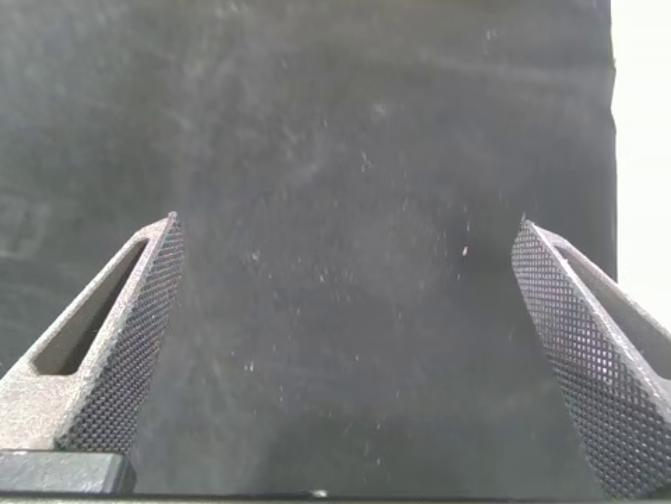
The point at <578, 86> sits 40.1 cm from the camera.
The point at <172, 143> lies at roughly 34.8 cm from the camera.
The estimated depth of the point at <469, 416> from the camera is 32.3 cm.
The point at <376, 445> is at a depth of 31.2 cm.
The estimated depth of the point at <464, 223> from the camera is 35.8 cm.
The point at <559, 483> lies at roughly 32.1 cm from the camera.
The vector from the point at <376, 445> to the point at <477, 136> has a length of 25.2 cm.
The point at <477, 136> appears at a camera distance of 37.7 cm.
